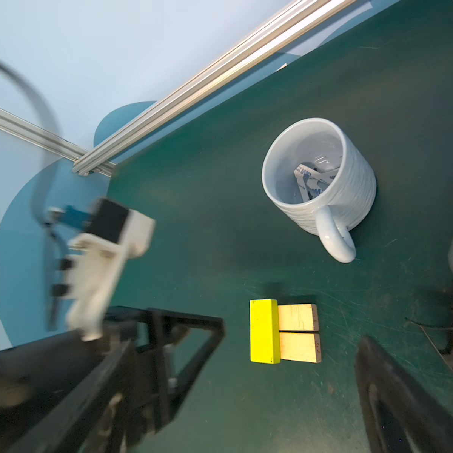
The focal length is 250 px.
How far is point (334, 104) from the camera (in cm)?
34.9
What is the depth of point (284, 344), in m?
0.278
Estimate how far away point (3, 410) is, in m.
0.114
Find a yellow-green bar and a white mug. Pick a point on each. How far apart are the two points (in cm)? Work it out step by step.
Yellow-green bar: pixel (262, 310), depth ≈ 29.0 cm
White mug: pixel (313, 142), depth ≈ 28.8 cm
Gap in the image plane ≈ 18.7 cm
Depth gap = 29.0 − 28.8 = 0.2 cm
Total distance = √(gap in the image plane² + depth gap²) = √(18.7² + 0.2²) = 18.7 cm
